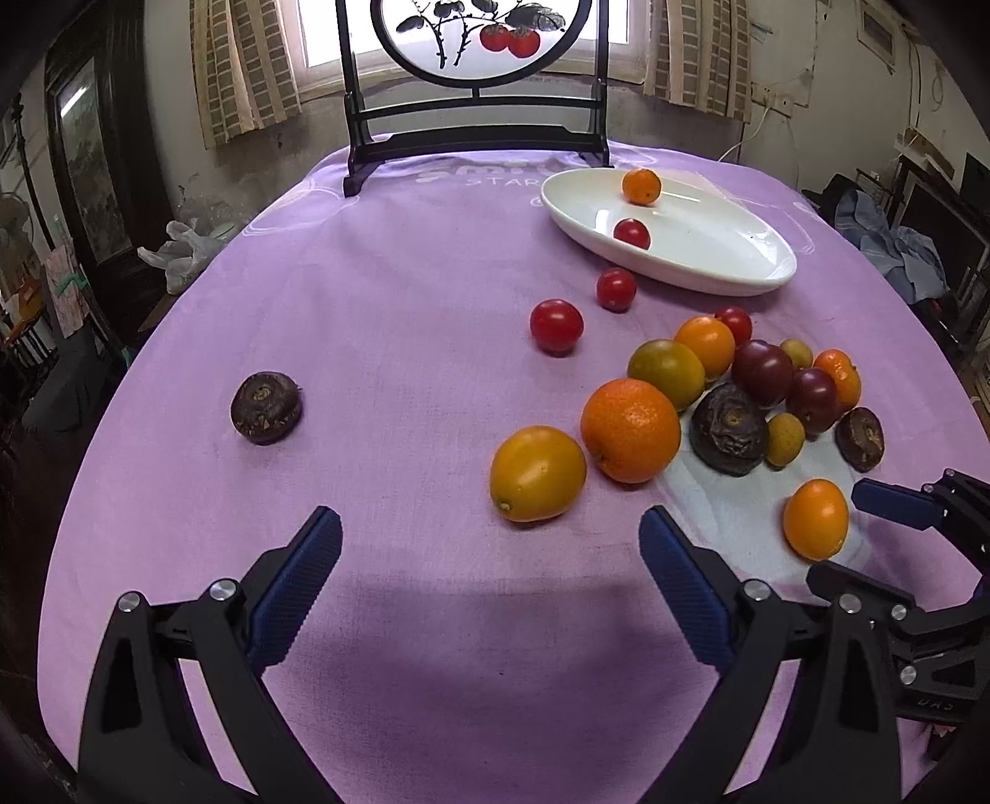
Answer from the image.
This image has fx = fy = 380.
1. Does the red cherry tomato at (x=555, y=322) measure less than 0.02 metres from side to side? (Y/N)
N.
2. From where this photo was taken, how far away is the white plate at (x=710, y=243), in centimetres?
The depth is 30.5 centimetres.
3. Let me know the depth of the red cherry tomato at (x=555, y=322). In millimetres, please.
The red cherry tomato at (x=555, y=322) sits about 204 millimetres away.
